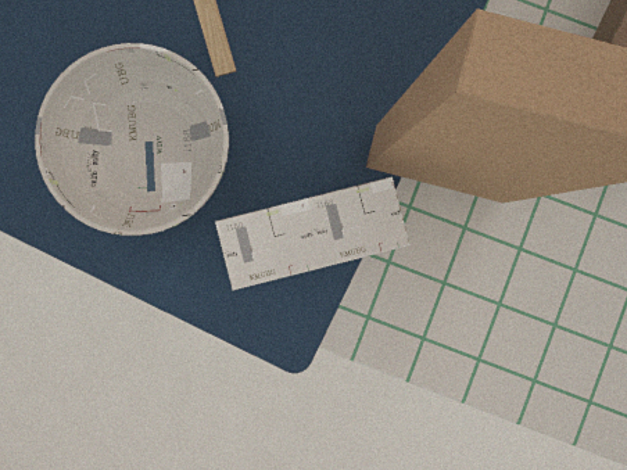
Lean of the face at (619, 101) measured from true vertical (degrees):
90
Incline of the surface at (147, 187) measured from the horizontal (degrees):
0
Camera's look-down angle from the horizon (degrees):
85
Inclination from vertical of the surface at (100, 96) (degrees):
41
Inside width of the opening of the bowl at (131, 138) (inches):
5.7
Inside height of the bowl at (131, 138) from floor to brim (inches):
2.0
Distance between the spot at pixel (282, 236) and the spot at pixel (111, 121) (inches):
8.0
